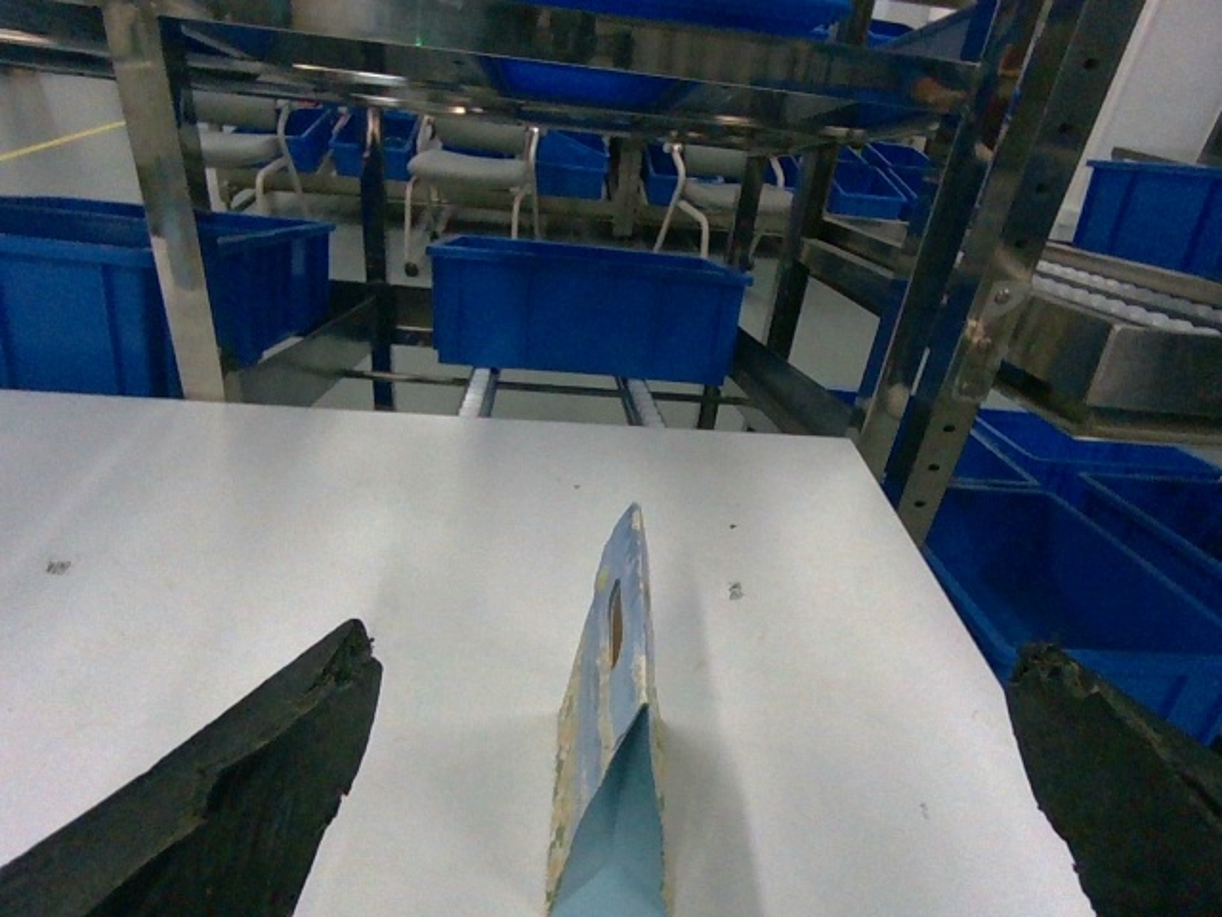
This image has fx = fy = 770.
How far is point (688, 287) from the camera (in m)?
1.10
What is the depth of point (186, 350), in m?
0.68
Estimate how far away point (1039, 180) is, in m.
0.67
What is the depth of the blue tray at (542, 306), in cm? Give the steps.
True size ≈ 43.8 cm
Endpoints: (434, 297), (736, 323)
Apparent size = √((736 - 434)² + (323 - 297)²) = 303 px
Distance = focal length · true size / apparent size = 770 · 43.8 / 303 = 111.3 cm
